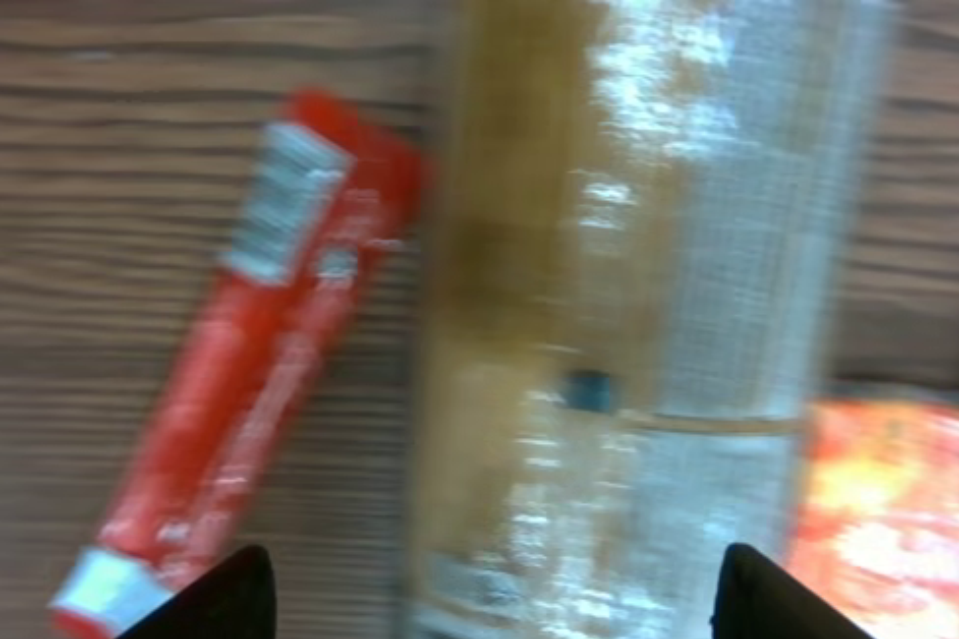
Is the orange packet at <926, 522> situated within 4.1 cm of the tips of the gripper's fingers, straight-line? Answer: no
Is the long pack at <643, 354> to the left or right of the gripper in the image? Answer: right
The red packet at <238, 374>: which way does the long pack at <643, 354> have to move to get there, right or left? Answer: left
